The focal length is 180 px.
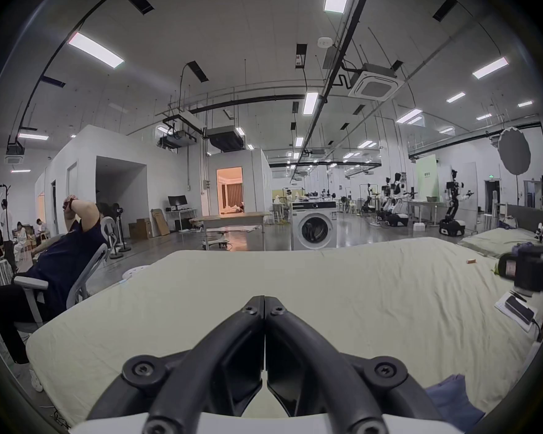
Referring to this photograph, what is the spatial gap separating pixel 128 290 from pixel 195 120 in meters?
5.104

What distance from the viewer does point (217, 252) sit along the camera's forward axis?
3.517ft

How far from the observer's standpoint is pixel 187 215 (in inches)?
249.85

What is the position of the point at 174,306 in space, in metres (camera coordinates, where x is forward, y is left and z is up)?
(0.459, 0.312, -0.290)

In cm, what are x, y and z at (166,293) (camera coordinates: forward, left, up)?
(53.1, 38.8, -28.4)

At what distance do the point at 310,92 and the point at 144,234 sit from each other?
5925 millimetres

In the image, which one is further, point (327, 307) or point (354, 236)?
point (354, 236)

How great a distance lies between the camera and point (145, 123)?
19.934 ft

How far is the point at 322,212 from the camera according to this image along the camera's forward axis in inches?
84.46

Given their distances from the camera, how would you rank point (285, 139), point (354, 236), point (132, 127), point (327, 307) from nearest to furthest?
point (327, 307), point (354, 236), point (132, 127), point (285, 139)

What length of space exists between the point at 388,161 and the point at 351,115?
11.177 feet

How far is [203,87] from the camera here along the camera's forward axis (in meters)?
4.897

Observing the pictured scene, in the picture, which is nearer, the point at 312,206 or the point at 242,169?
the point at 312,206

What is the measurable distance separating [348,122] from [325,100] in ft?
17.746

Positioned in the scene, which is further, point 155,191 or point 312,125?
point 312,125

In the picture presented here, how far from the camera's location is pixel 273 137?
9.382m

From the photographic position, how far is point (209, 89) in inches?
199.44

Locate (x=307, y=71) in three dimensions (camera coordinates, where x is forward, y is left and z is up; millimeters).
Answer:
(4490, -1243, 4891)

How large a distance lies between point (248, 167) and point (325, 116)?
16.264 ft

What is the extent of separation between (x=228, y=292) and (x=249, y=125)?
31.570 feet

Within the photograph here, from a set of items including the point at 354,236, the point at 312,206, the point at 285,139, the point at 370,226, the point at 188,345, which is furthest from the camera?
the point at 285,139

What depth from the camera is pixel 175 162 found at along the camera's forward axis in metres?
5.895

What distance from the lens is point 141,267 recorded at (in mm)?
1094
